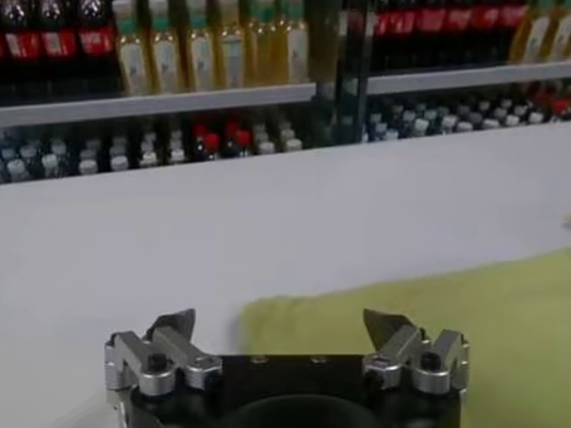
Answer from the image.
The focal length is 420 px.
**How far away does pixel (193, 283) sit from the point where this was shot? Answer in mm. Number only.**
303

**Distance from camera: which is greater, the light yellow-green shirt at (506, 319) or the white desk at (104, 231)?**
white desk

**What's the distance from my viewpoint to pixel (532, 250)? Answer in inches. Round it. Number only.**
14

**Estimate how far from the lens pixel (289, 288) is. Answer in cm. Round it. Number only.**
30

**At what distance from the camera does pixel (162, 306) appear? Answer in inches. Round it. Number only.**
11

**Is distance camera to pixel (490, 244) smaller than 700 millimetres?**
yes

